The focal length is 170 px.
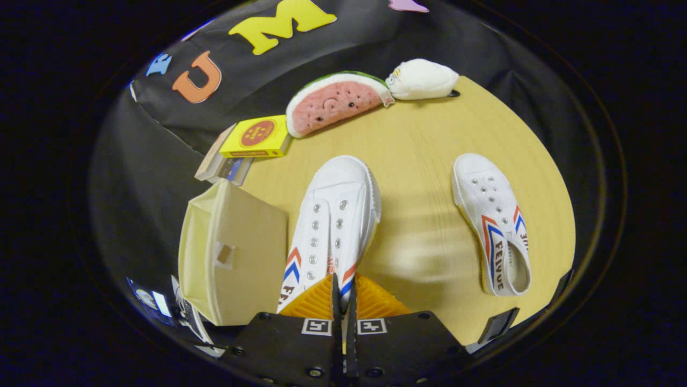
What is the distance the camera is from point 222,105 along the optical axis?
21.95 inches

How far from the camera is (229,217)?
0.705 ft

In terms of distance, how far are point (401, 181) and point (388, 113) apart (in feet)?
0.823

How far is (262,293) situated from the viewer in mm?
215

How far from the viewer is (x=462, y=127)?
29.7cm

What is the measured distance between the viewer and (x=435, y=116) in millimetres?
339

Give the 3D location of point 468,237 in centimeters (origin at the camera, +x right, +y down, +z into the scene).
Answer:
(17.8, 6.8, 20.4)

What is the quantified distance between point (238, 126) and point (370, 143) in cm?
53.9

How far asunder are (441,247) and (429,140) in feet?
0.794

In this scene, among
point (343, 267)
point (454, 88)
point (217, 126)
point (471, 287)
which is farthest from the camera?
point (217, 126)

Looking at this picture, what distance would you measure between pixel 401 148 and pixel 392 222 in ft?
0.585

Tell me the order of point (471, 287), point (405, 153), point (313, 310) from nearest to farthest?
point (313, 310) < point (471, 287) < point (405, 153)

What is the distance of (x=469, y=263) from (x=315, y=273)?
21.1 centimetres

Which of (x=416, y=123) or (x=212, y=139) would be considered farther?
(x=212, y=139)

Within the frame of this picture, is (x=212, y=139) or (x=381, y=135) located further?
(x=212, y=139)

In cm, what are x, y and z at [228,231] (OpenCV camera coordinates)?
(-17.7, 5.8, 20.6)

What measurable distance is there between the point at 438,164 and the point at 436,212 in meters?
0.106

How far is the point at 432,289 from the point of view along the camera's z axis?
190 millimetres

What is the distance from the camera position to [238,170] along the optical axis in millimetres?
504

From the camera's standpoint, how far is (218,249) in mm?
178

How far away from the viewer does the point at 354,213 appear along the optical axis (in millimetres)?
139

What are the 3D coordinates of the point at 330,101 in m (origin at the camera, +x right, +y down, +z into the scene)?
(-0.044, -0.272, 0.368)

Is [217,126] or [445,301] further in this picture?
[217,126]
